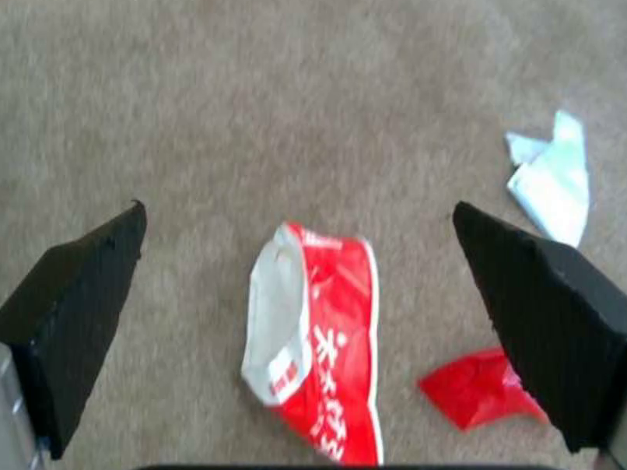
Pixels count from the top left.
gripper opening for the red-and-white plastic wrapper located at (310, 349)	10.6 centimeters
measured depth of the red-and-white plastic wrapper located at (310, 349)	24.8 centimeters
